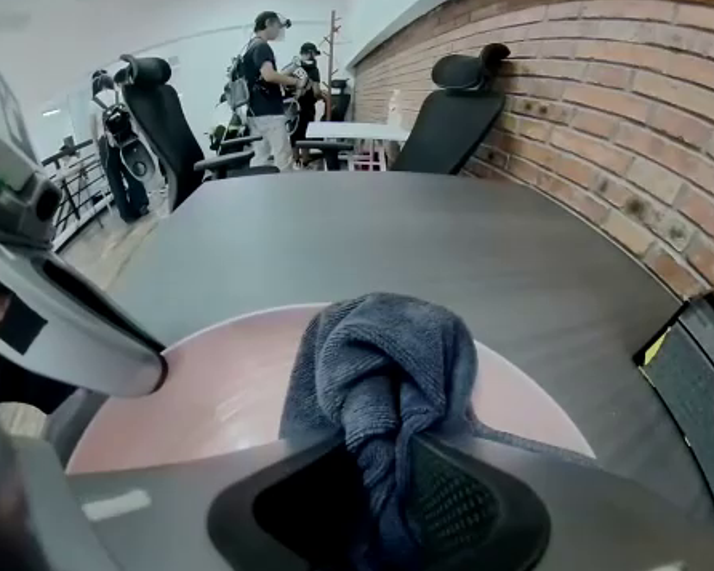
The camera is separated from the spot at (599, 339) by 0.16 m.
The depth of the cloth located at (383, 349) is 0.09 m.
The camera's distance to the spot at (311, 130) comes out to 1.22 m.
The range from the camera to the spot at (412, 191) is 0.42 m.
